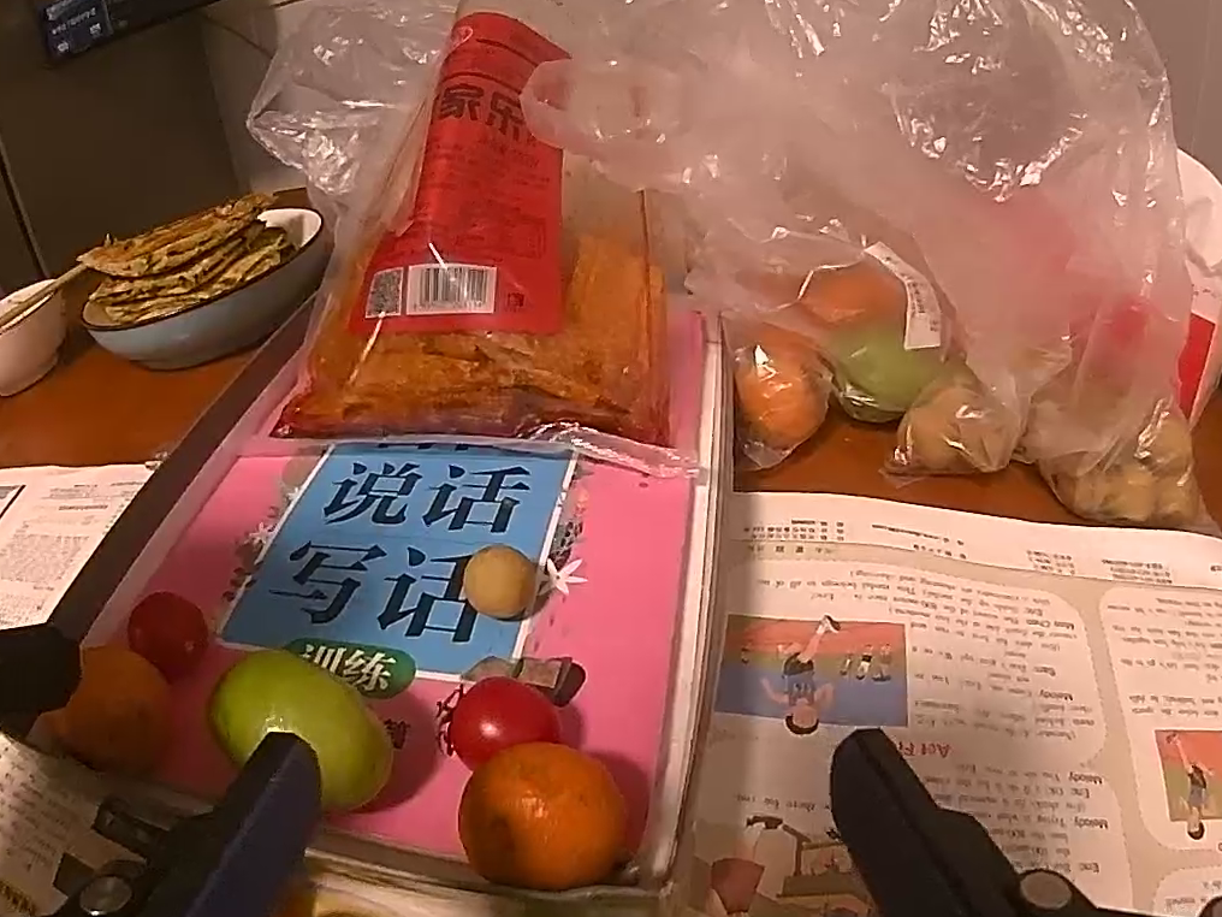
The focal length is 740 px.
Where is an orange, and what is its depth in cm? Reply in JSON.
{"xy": [544, 817], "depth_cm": 15.2}
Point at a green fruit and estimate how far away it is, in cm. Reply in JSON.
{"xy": [271, 692], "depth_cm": 17.5}
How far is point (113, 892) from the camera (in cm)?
6.7
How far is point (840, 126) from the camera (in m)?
0.221
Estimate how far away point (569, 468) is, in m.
0.295
